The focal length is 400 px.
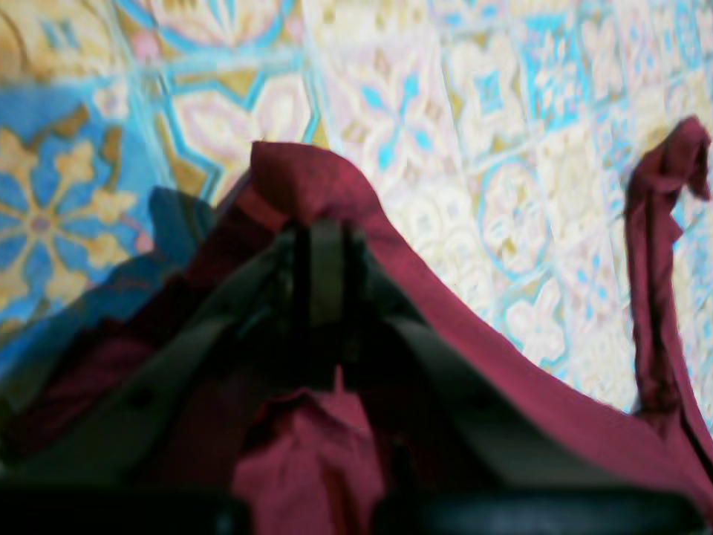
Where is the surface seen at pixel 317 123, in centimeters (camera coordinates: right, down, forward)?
(-2.0, -7.0, 19.8)

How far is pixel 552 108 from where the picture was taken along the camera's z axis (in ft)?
1.080

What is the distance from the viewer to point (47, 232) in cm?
13.0

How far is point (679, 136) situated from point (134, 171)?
0.554m

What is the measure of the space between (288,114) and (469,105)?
135mm

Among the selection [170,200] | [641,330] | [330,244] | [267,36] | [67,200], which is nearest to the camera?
[330,244]

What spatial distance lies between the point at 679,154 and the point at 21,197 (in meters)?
0.573

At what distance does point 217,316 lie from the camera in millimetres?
82

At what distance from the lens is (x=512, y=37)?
0.972ft

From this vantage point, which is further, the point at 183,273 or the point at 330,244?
the point at 183,273

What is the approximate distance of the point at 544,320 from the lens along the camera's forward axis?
1.062ft

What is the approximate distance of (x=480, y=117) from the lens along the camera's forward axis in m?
0.275

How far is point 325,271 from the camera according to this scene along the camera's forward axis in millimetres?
99

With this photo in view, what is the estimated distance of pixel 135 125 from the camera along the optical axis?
14.8 centimetres

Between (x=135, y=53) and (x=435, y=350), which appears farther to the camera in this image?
(x=135, y=53)

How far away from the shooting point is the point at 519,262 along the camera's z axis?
302 millimetres

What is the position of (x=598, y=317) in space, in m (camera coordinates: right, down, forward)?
(0.213, 0.045, 0.379)

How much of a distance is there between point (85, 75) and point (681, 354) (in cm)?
58.5

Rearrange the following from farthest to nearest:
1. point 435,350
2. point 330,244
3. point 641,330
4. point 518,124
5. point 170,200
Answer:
point 641,330 → point 518,124 → point 170,200 → point 330,244 → point 435,350

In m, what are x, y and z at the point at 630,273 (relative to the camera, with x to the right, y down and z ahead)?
(0.266, 0.006, 0.420)

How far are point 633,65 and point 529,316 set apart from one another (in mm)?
297

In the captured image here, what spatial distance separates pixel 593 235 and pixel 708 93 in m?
0.370

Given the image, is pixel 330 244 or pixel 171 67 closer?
pixel 330 244
